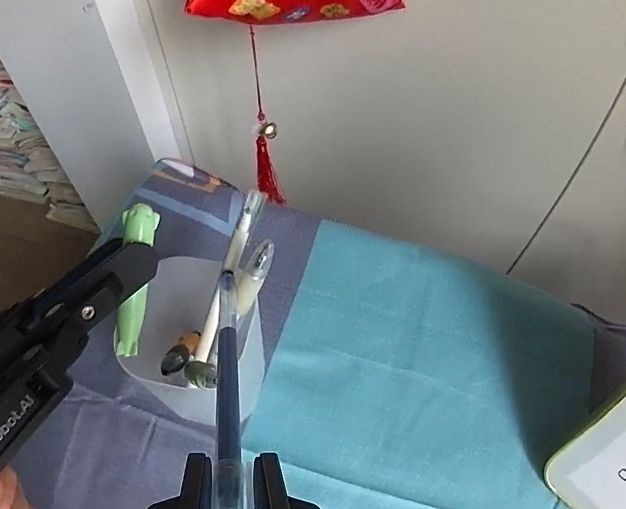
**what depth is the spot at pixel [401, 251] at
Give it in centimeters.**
34.4

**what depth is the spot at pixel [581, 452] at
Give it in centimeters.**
22.3

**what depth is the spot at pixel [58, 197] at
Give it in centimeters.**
95.9

